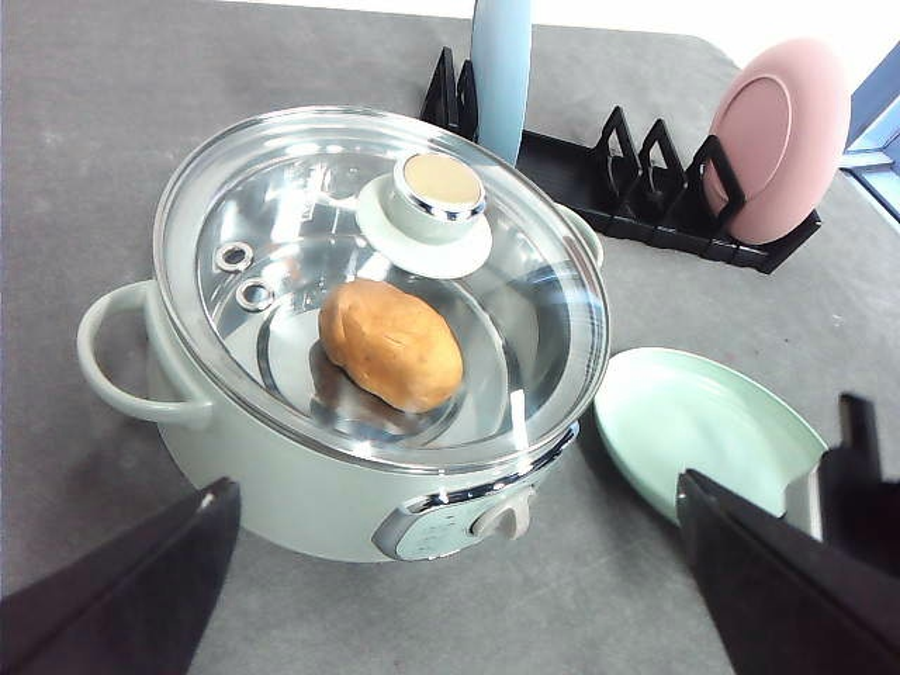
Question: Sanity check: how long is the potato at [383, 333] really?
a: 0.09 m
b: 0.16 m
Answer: a

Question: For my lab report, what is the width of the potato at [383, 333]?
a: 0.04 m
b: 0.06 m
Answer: b

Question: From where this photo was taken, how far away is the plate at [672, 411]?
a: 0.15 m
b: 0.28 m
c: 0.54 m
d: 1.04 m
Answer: c

